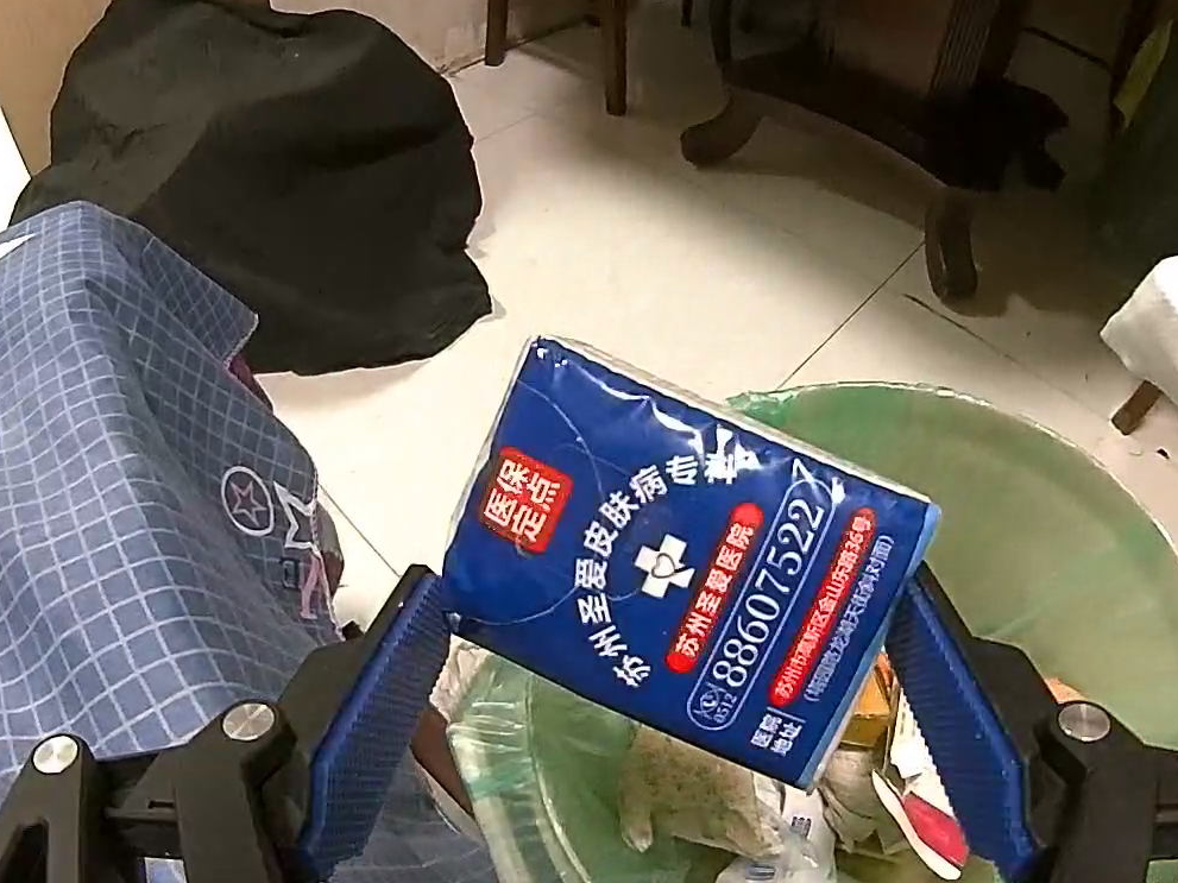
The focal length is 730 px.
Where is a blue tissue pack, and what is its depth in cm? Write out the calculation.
Position in the image: (659, 555)
Edges: (477, 477), (877, 651)
Apparent span = √((877 - 477)² + (651 - 477)²) = 436 px
Real span ≈ 6.7 cm
Distance from the camera = focal length · real span / apparent span = 730 · 6.7 / 436 = 11.2 cm
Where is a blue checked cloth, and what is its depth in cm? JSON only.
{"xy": [84, 512], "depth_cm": 19.3}
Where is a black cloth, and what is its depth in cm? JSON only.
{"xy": [296, 152], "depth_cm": 93.2}
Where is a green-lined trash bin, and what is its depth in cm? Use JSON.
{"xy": [1049, 560], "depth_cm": 27.5}
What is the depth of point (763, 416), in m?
0.28
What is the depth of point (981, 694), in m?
0.08
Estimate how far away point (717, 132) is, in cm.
121.8
